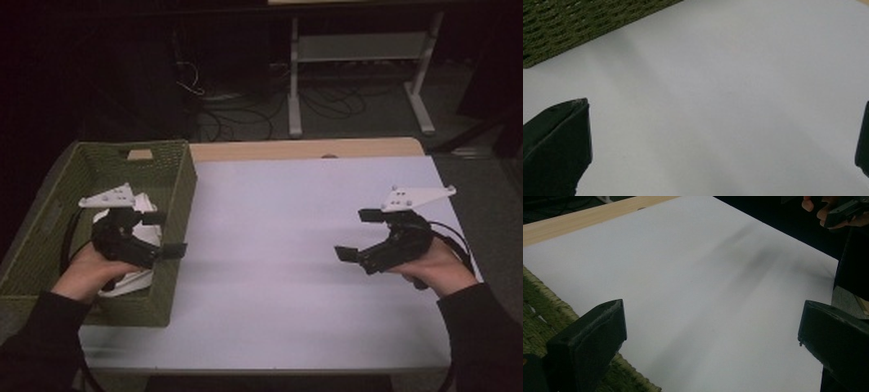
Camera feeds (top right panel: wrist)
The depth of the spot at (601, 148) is 27.7 cm.
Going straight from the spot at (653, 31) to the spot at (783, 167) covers 25.1 cm.
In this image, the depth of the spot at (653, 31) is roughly 39.1 cm.
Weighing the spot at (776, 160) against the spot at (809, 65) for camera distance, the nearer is the spot at (776, 160).
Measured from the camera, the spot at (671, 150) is 26.7 cm away.
